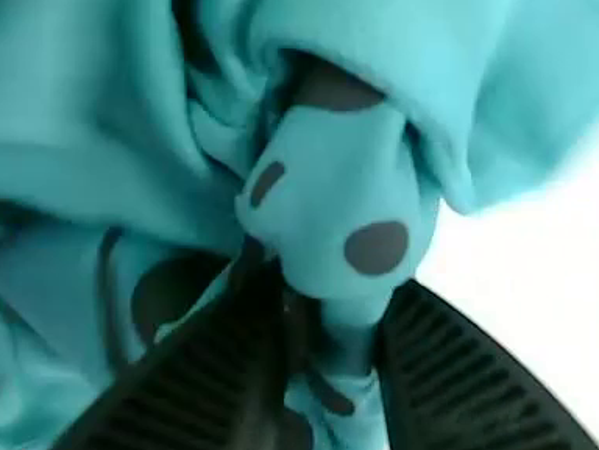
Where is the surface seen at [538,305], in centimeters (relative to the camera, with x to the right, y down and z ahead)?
(6.9, 2.3, 20.0)

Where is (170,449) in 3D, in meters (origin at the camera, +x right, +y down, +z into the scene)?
(-0.015, 0.027, 0.089)

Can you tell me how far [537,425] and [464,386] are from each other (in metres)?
0.011

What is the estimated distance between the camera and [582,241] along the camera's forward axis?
190 mm

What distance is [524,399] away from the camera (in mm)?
91

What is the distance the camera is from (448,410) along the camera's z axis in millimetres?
91

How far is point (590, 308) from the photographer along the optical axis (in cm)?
19.8

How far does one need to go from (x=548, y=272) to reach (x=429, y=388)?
0.373 feet

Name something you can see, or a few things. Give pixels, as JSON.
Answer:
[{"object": "turquoise spotted shirt", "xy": [387, 2]}]

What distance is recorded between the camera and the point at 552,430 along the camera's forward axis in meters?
0.086

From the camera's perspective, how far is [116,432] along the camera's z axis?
9.1 cm

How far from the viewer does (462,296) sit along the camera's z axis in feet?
0.662

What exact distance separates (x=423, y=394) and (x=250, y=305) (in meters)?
0.034

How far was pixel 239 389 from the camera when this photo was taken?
99mm
